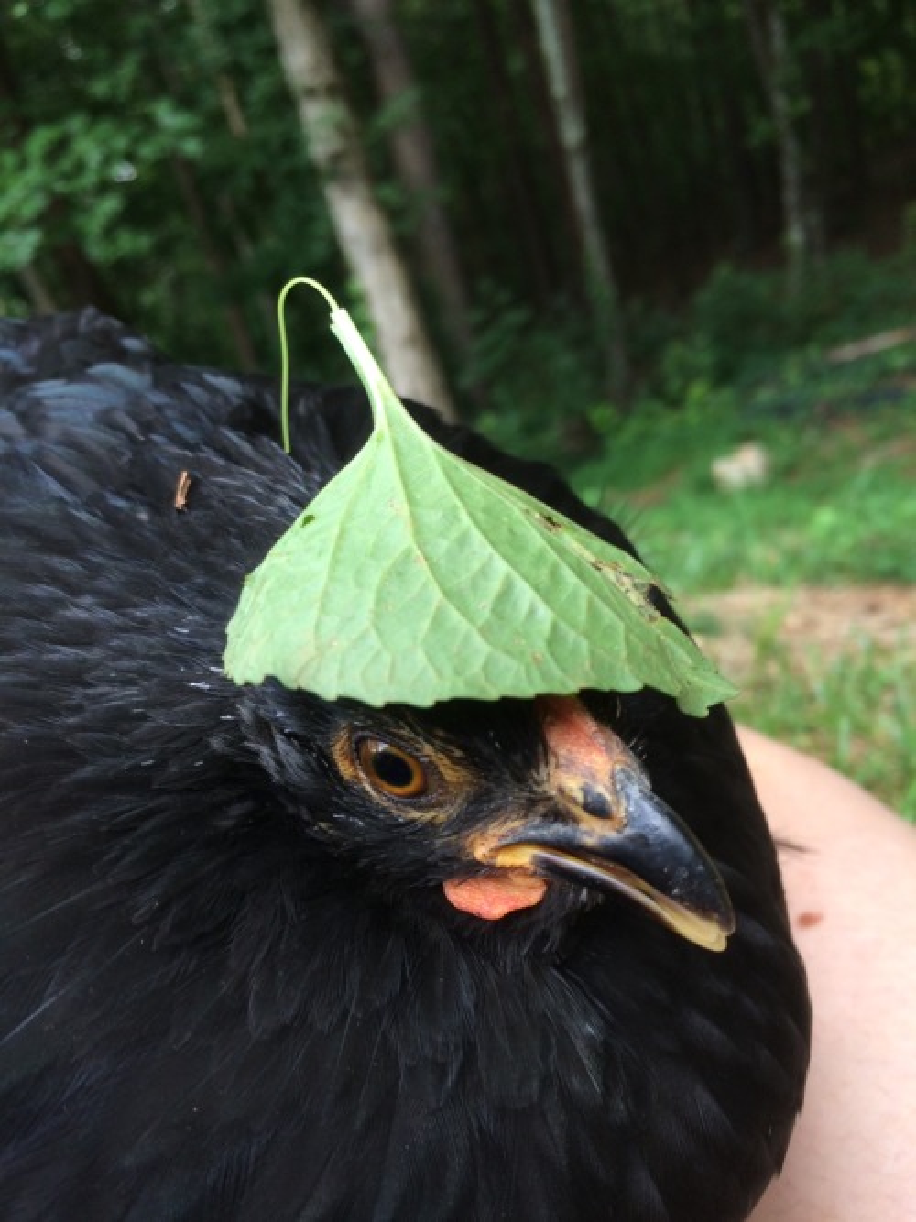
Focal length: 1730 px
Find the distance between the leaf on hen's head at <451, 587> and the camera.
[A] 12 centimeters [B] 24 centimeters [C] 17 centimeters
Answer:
B
